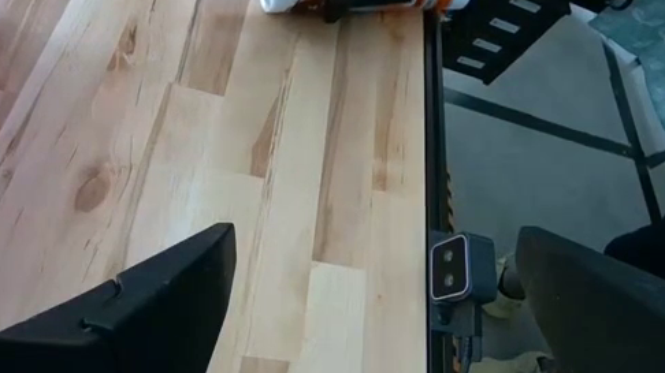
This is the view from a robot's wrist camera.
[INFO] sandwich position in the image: not found
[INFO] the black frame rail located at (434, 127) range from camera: 42.6 centimeters
